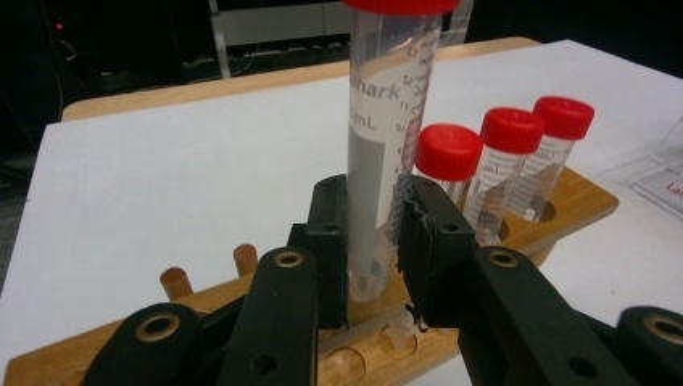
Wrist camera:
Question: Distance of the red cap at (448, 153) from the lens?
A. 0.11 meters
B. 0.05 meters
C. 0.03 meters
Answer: A. 0.11 meters

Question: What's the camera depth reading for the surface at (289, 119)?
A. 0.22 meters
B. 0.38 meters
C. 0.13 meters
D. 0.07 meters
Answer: B. 0.38 meters

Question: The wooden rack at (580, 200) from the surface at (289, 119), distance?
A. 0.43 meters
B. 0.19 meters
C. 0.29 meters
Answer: C. 0.29 meters

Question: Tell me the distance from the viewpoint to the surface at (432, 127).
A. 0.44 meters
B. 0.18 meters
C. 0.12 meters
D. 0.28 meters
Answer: C. 0.12 meters

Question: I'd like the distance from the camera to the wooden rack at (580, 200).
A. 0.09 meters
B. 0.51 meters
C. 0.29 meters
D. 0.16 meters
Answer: D. 0.16 meters

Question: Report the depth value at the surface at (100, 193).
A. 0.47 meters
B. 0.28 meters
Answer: B. 0.28 meters

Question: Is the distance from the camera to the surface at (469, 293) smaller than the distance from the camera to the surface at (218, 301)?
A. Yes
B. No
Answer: A. Yes

